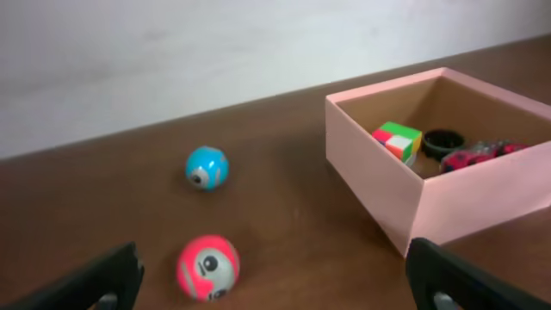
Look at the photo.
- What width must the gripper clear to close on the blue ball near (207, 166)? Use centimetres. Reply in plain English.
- The span of the blue ball near (207, 166) from edge to edge is 5.7 centimetres.
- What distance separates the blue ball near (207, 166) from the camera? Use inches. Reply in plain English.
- The blue ball near (207, 166) lies at roughly 14.7 inches from the camera.
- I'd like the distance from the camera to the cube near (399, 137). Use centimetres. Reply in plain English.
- The cube near (399, 137) appears at a camera distance of 36.4 centimetres.
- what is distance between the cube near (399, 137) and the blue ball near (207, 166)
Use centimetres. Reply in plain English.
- The 3D distance between the cube near (399, 137) and the blue ball near (207, 166) comes to 25.4 centimetres.
